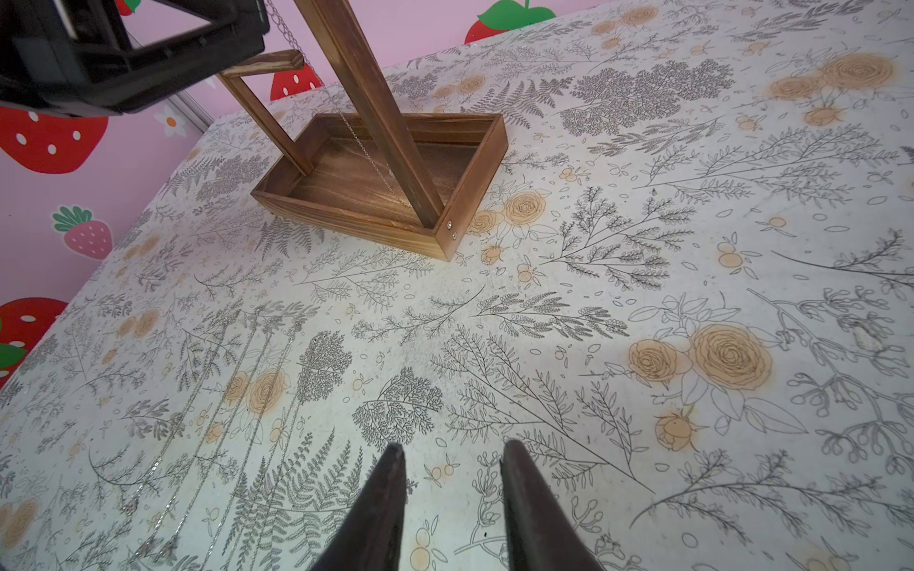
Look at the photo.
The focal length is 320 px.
Cam-frame fingertip up/down to face the brown wooden jewelry display stand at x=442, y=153 = up
required lateral move for the brown wooden jewelry display stand = left
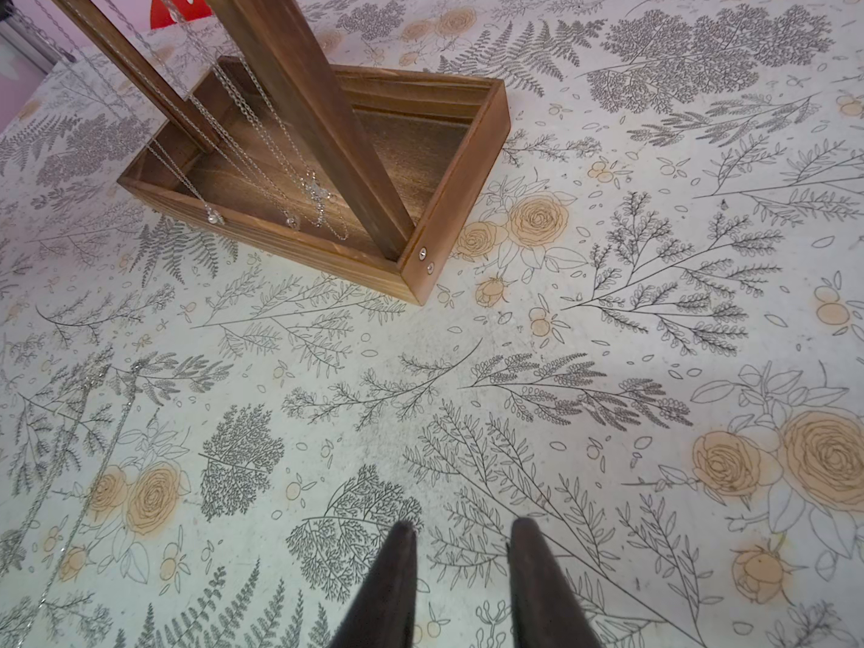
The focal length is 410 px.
Cam-frame fingertip up/down to face the brown wooden jewelry display stand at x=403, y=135 = up
required lateral move for the brown wooden jewelry display stand = left
